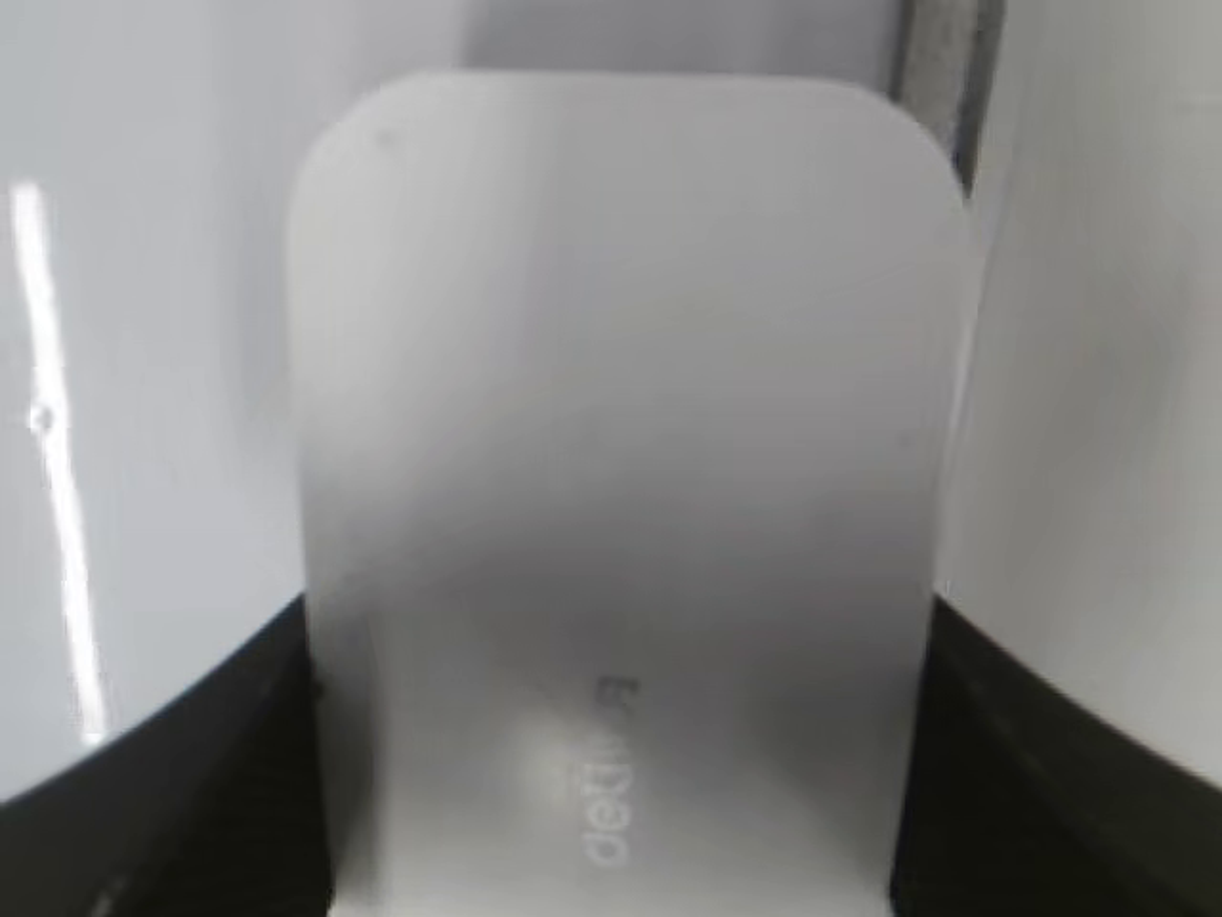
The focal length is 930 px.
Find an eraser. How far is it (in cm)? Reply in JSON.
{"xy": [623, 381], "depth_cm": 8.4}
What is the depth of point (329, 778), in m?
0.096
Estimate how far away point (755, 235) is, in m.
0.080
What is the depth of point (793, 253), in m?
0.081
